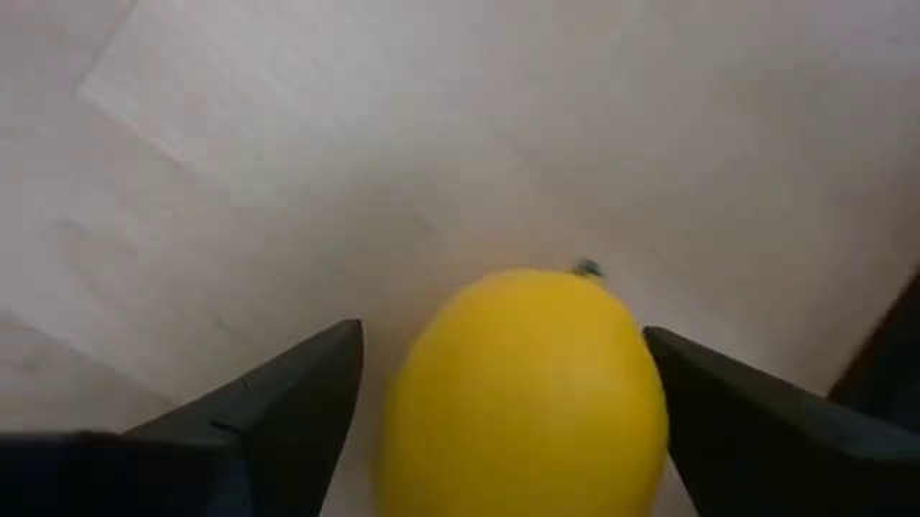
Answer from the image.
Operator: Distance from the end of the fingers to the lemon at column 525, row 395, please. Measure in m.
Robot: 0.036 metres
